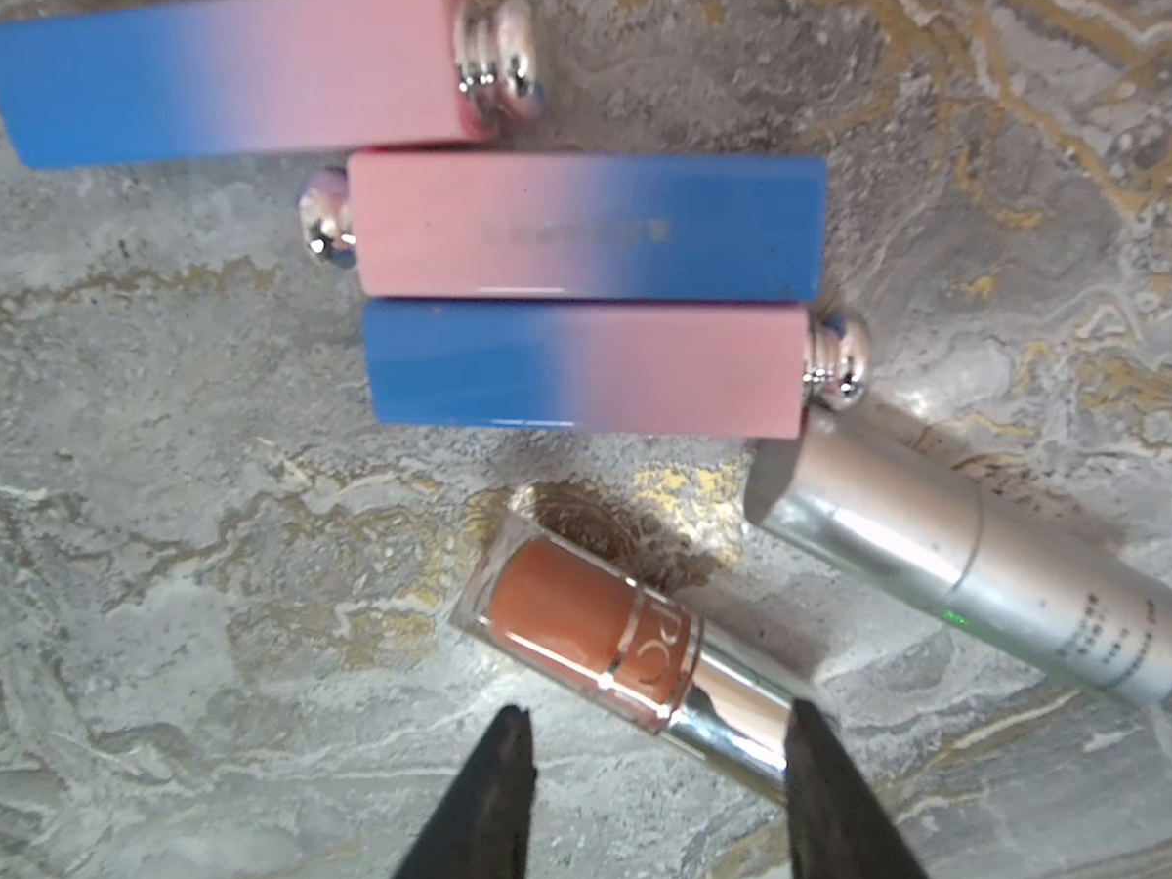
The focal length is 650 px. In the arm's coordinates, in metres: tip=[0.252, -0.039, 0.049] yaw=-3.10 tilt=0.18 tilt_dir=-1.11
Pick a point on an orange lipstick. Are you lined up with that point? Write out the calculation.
Orange lipstick: pixel (584, 622)
Spot straight below the gripper: (679, 613)
Offset right in the picture ≈ -0.017 m
Offset up in the picture ≈ 0.001 m
Picture right, in the arm's axes = (cos(yaw), sin(yaw)) = (cos(-3.10), sin(-3.10)) = (-0.999, -0.042)
Picture up, in the arm's axes = (-sin(yaw), cos(yaw)) = (0.042, -0.999)
Move = offset right × picture right + offset up × picture up = -0.017 × (-0.999, -0.042) + 0.001 × (0.042, -0.999) = (0.017, 0.000) m
Target = tip + move = (0.252, -0.039) + (0.017, 0.000) = (0.269, -0.039) m
Length of the move = √(0.017² + 0.000²) = 0.017 m
Lined up (within 0.02 m)? 0.017 < 0.02, so yes
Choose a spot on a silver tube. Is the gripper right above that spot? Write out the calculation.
Silver tube: pixel (980, 564)
Spot straight below the gripper: (679, 613)
Offset right in the picture ≈ 0.049 m
Offset up in the picture ≈ 0.017 m
Picture right, in the arm's axes = (cos(yaw), sin(yaw)) = (cos(-3.10), sin(-3.10)) = (-0.999, -0.042)
Picture up, in the arm's axes = (-sin(yaw), cos(yaw)) = (0.042, -0.999)
Move = offset right × picture right + offset up × picture up = 0.049 × (-0.999, -0.042) + 0.017 × (0.042, -0.999) = (-0.048, -0.019) m
Target = tip + move = (0.252, -0.039) + (-0.048, -0.019) = (0.204, -0.058) m
Length of the move = √((-0.048)² + (-0.019)²) = 0.052 m
Lined up (within 0.02 m)? 0.052 ≥ 0.02, so no
